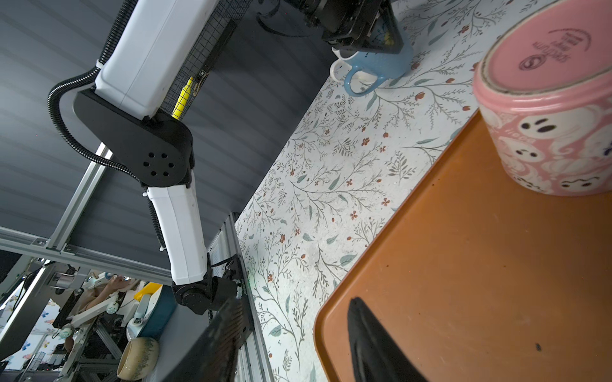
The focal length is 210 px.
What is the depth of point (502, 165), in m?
0.22
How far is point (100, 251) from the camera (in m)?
0.64
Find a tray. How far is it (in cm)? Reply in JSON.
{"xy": [481, 276], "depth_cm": 20.0}
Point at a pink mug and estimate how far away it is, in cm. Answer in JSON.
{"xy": [542, 78], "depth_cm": 13.2}
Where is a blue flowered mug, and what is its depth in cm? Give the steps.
Position in the image: (385, 65)
Edges: (349, 71), (413, 55)
Size in pixels = √((413 − 349)² + (71 − 55)²) = 66 px
Physical size ≈ 10.4 cm
Distance = focal length × physical size / size in pixels = 210 × 10.4 / 66 = 33.1 cm
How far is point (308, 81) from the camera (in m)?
0.69
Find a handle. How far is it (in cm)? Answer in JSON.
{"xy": [355, 69], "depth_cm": 36.3}
